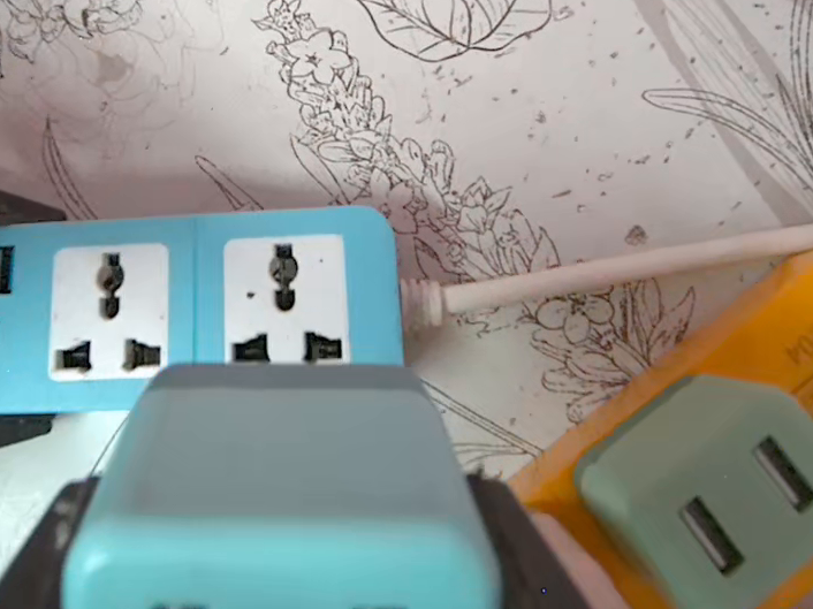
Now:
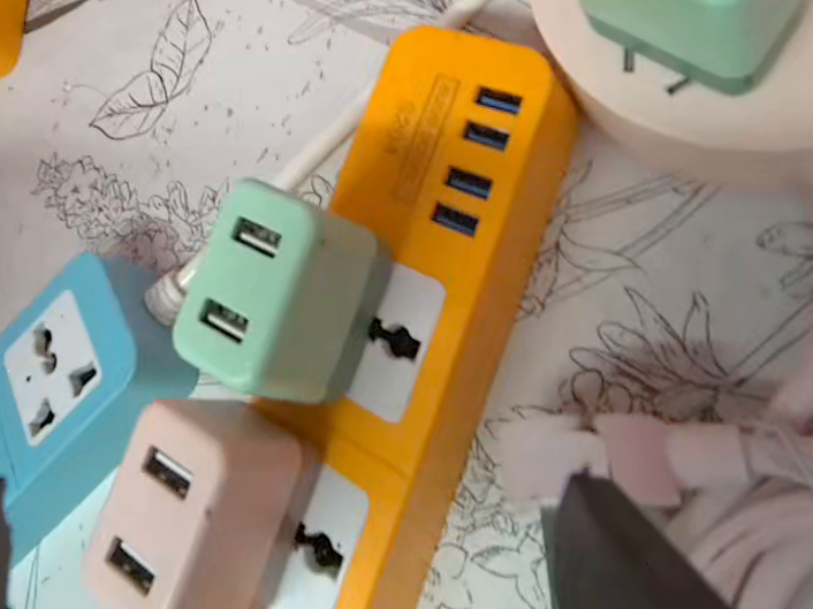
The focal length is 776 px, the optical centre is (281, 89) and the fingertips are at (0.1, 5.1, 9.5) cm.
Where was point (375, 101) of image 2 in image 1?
[792, 291]
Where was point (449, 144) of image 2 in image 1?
out of view
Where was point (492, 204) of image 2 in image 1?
out of view
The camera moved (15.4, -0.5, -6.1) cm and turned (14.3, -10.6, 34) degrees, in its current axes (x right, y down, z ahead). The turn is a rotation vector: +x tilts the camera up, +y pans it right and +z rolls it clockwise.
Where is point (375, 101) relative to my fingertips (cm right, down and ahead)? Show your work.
In image 1: (792, 291)
Lens distortion: small
Corrected for the turn = (792, 291) rotated by (-14.3, 10.6, -34) degrees = (1155, 99)
Disparity in x = 1155 - 375 = 780 px
Pixels from centre = 1155 - 281 = 874 px
Depth = (focal length * move right - pixels from centre * move ahead) / disparity = (776 * 15.4 - 874 * (-6.1)) / 780 = (11950.4 - (-5331.4)) / 780 = 17281.8 / 780 = 22.2 cm
Right of the camera = (x - centre x) * depth / focal length = (375 - 281) * 22.2 / 776 = 2.7 cm
Down from the camera = (y - centre y) * depth / focal length = (101 - 89) * 22.2 / 776 = 0.3 cm
From the fingertips = (right, down, depth) - fingertips = (2.7, 0.3, 22.2) - (0.1, 5.1, 9.5) = (2.6, -4.8, 12.7) cm
Between the fingers? no
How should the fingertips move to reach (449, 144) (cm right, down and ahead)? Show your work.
In image 1: out of view, so can't triangulate
Depth by eye: about 20.9 cm
Right of the camera = (x - centre x) * depth / focal length = (449 - 281) * 20.9 / 776 = 4.5 cm
Down from the camera = (y - centre y) * depth / focal length = (144 - 89) * 20.9 / 776 = 1.5 cm
From the fingertips = (right, down, depth) - fingertips = (4.5, 1.5, 20.9) - (0.1, 5.1, 9.5) = (4.4, -3.6, 11.4) cm
Between the fingers? no
